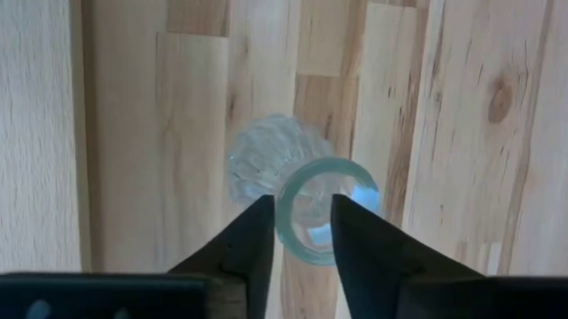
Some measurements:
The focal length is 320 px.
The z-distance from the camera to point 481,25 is 8.8in.
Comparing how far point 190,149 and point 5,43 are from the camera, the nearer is point 5,43.
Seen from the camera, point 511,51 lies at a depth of 9.1in.
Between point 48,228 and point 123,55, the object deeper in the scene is point 123,55.
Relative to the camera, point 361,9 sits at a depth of 8.2in.
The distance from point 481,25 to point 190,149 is 8.5in.
